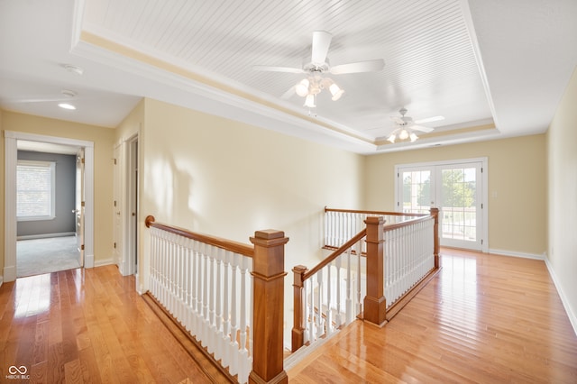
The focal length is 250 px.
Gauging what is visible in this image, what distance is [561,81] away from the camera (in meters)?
2.65

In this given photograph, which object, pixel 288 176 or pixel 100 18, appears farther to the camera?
pixel 288 176

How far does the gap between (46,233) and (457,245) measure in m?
10.6

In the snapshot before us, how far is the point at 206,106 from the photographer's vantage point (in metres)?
3.48

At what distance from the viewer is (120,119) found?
389 centimetres

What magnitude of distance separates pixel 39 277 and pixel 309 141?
514cm

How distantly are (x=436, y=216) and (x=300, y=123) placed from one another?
9.21 feet

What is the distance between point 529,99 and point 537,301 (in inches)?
97.6

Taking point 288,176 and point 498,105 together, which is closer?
point 498,105

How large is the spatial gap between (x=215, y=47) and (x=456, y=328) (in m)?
3.68

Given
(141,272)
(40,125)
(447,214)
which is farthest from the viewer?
(447,214)

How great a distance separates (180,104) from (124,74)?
85 cm

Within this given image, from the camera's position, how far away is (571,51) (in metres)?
2.11

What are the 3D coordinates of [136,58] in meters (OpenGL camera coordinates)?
(-1.56, 1.37, -2.53)

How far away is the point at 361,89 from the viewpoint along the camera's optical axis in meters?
3.67

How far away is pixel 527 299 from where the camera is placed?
2918 mm

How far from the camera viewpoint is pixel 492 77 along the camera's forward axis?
2.58 metres

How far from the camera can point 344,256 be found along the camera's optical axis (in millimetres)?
5551

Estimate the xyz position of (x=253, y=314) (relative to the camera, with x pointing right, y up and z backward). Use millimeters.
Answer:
(-206, -724, -1461)

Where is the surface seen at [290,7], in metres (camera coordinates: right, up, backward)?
(0.02, 1.55, -2.07)

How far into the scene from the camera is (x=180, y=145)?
3.38 metres

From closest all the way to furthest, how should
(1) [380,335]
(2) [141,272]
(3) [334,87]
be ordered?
(1) [380,335], (3) [334,87], (2) [141,272]

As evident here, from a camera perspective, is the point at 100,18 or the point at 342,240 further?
the point at 342,240
